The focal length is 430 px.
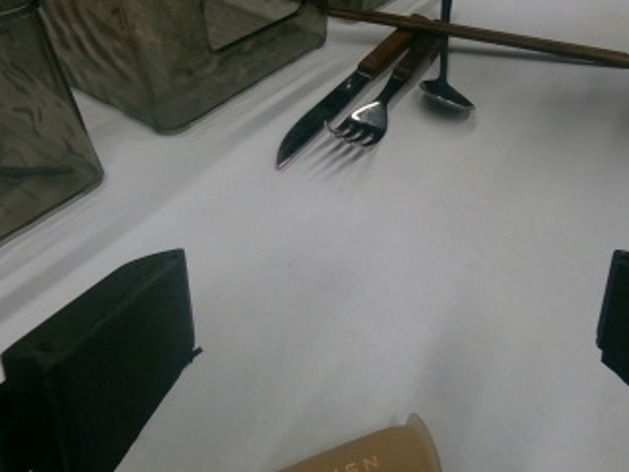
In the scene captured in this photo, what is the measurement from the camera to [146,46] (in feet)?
0.652

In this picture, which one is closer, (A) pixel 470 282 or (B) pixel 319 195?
(A) pixel 470 282

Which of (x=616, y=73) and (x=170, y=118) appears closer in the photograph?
(x=170, y=118)

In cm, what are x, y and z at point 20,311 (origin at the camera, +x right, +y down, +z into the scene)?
(-10.3, 2.7, 15.9)

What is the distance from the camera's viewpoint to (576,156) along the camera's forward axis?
0.229 metres

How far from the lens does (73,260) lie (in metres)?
0.174

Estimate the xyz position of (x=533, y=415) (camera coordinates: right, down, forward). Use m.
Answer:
(0.073, 0.060, 0.135)

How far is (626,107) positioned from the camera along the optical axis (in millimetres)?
267

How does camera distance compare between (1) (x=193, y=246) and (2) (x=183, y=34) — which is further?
(2) (x=183, y=34)

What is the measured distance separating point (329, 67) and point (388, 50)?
0.137 ft

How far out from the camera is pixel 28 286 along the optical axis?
0.544 ft

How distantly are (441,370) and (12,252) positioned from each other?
0.169 m

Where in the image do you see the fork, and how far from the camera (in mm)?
(374, 111), 244 mm

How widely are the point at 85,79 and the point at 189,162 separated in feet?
0.266

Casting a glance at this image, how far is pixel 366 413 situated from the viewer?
0.445ft

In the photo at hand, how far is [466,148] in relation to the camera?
0.754 ft

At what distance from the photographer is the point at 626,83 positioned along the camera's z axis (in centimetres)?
28.9

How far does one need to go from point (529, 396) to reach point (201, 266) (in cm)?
13.0
